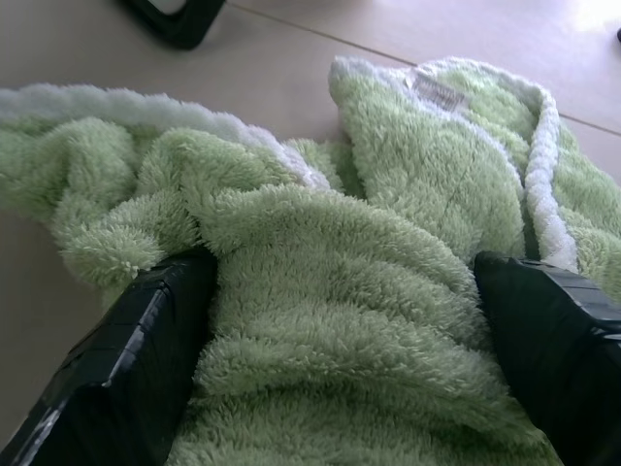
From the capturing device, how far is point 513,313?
7.7 cm

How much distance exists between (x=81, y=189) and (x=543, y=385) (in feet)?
0.339

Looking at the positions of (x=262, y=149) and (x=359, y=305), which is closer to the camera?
(x=359, y=305)

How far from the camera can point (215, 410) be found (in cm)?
7.1

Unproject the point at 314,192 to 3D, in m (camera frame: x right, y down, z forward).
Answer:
(0.002, -0.009, 0.086)

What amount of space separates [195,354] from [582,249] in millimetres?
106

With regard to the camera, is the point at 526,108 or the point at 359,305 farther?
the point at 526,108

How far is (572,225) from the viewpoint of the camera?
11.4 cm

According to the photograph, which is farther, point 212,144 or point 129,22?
point 129,22

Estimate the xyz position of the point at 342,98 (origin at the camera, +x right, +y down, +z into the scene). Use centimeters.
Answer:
(1.1, -4.1, 11.7)

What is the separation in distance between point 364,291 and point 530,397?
3.7cm

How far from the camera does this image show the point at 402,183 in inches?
4.03

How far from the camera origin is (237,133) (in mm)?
104

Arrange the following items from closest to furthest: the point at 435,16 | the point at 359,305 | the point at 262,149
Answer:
1. the point at 359,305
2. the point at 262,149
3. the point at 435,16

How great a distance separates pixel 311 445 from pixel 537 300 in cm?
5.0

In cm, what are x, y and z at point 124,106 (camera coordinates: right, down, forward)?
(-4.8, -3.3, 10.0)

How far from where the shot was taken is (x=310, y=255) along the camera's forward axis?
82 millimetres

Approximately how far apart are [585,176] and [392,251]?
3.76 inches

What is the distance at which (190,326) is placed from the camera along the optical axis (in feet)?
0.248

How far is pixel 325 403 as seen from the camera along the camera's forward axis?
0.072 metres

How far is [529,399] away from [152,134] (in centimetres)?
10.5

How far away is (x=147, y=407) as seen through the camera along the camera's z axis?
0.060 meters

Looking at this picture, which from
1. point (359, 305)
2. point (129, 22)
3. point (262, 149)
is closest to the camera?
point (359, 305)
